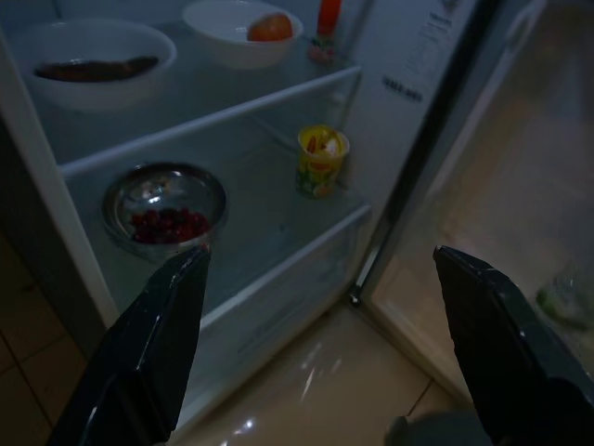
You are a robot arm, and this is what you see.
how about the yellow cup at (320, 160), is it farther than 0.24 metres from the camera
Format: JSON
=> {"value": true}
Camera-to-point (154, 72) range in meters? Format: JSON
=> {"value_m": 0.356}
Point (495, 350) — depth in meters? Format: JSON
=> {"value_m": 0.078}
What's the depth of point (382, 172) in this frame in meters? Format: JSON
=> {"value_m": 0.620}
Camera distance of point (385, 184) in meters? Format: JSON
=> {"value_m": 0.623}
